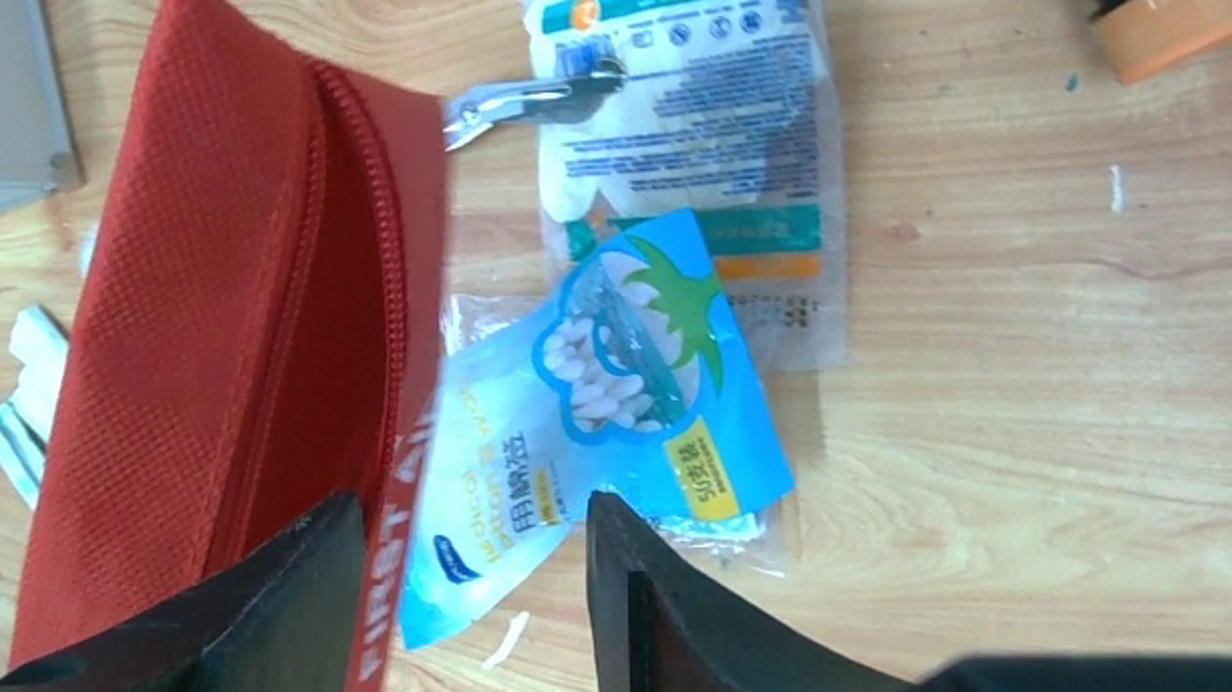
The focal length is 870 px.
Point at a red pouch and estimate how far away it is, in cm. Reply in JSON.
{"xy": [250, 367], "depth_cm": 13.5}
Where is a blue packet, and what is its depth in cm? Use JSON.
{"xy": [606, 397], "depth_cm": 25.4}
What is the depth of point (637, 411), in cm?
24.8
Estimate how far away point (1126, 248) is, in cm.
21.9
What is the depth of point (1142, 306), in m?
0.220
